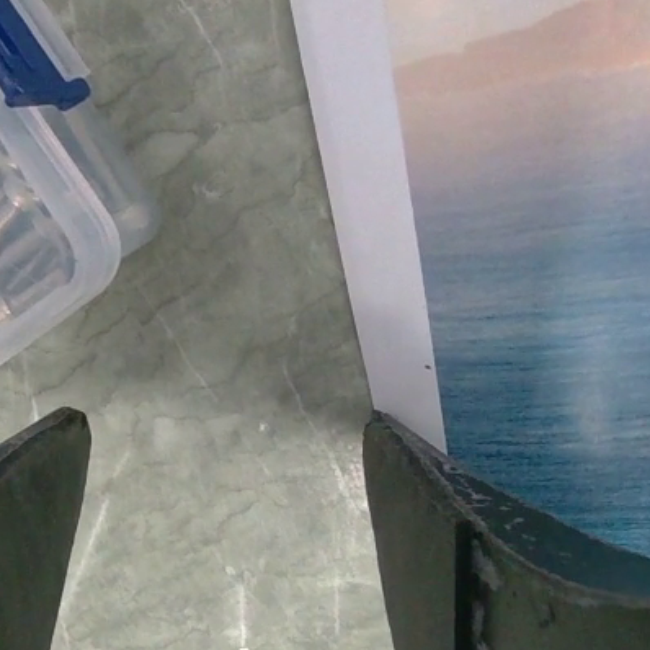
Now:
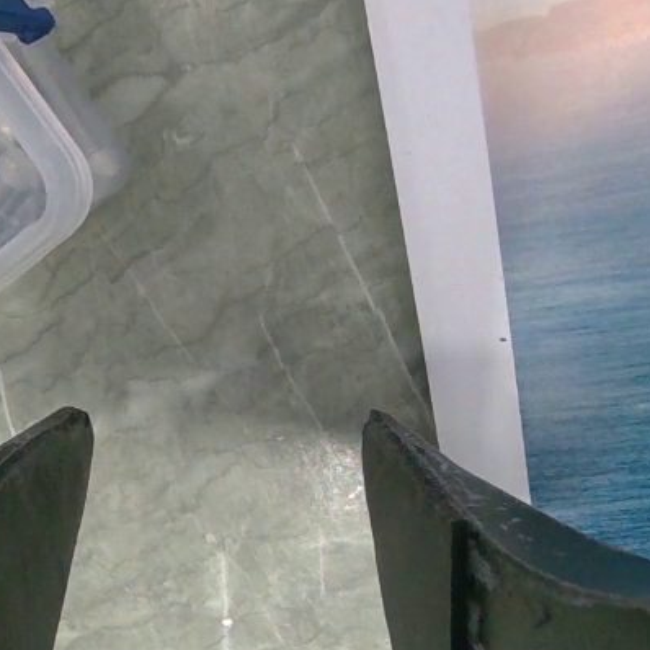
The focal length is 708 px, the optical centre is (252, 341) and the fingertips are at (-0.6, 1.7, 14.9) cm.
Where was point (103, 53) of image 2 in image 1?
[139, 109]
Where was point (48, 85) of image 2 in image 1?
[84, 143]
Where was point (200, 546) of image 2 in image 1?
[220, 577]
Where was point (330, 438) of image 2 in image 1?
[348, 483]
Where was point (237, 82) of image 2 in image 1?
[266, 141]
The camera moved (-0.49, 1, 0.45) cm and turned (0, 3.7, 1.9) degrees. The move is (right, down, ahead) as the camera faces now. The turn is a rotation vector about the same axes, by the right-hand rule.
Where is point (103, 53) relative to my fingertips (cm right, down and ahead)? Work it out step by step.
Same point in image 1: (139, 109)
Lens distortion: small
With the camera's turn undone = (139, 109) rotated by (0, -3.7, -1.9) degrees = (84, 111)
Parallax in y = 111 - 53 = 58 px
Pixels from centre = 111 - 341 = -230 px
Depth = (focal length · move down - pixels from centre · move ahead) / parallax = (708 · 1 - (-230) · 0.45) / 58 = (708 - (-103.5)) / 58 = 811.5 / 58 = 14.0 cm
Right of the camera = (x - centre x) · depth / focal length = (103 - 252) · 14.0 / 708 = -2.9 cm
Down from the camera = (y - centre y) · depth / focal length = (53 - 341) · 14.0 / 708 = -5.7 cm
Offset = (right, down, depth) - fingertips = (-2.9, -5.7, 14.0) - (-0.6, 1.7, 14.9) = (-2.3, -7.4, -0.9) cm
Between the fingers? no
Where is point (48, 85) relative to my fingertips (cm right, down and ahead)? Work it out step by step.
Same point in image 1: (84, 143)
Lens distortion: small
With the camera's turn undone = (84, 143) rotated by (0, -3.7, -1.9) degrees = (28, 146)
Parallax in y = 146 - 85 = 61 px
Pixels from centre = 146 - 341 = -195 px
Depth = (focal length · move down - pixels from centre · move ahead) / parallax = (708 · 1 - (-195) · 0.45) / 61 = (708 - (-87.75)) / 61 = 795.75 / 61 = 13.0 cm
Right of the camera = (x - centre x) · depth / focal length = (48 - 252) · 13.0 / 708 = -3.7 cm
Down from the camera = (y - centre y) · depth / focal length = (85 - 341) · 13.0 / 708 = -4.7 cm
Offset = (right, down, depth) - fingertips = (-3.7, -4.7, 13.0) - (-0.6, 1.7, 14.9) = (-3.1, -6.4, -1.9) cm
Between the fingers? no
